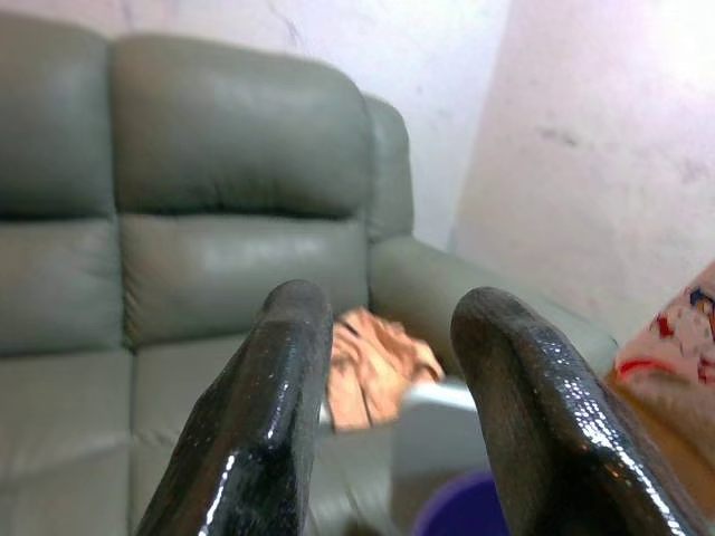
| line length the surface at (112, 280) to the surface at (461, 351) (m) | 0.91 |
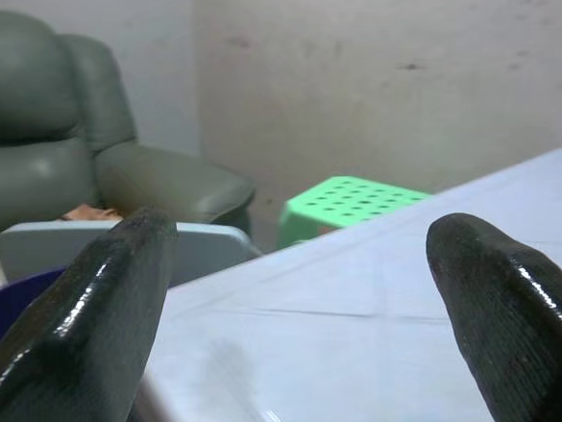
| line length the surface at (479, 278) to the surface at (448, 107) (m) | 0.86 |
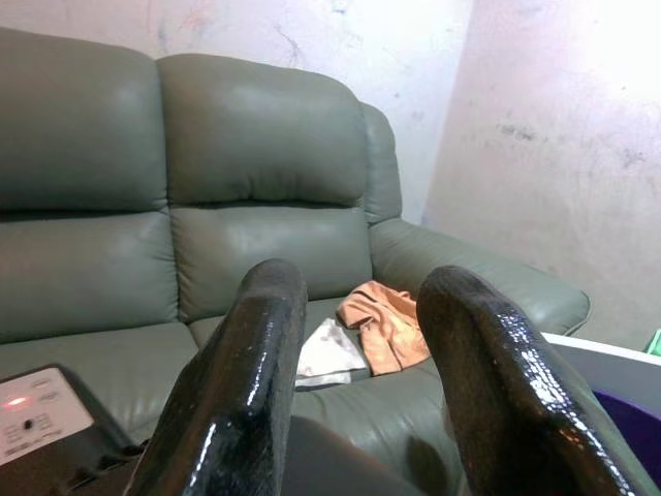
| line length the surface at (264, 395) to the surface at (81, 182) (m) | 0.95 |
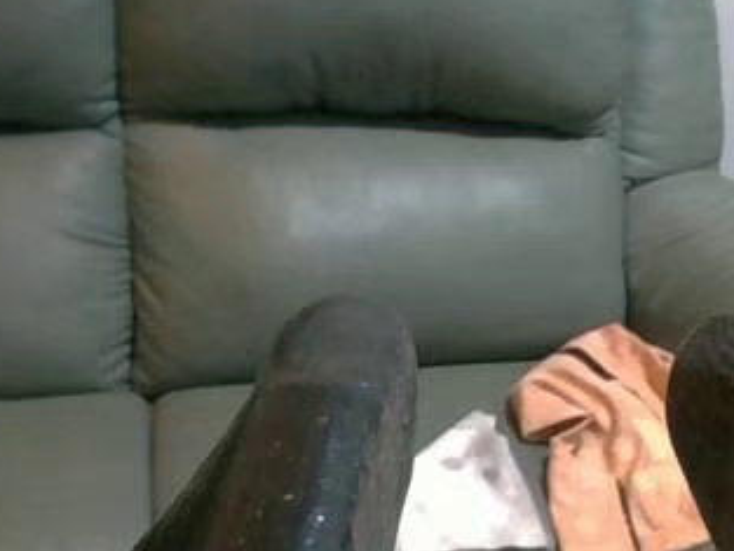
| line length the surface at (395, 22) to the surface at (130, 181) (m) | 0.30 |
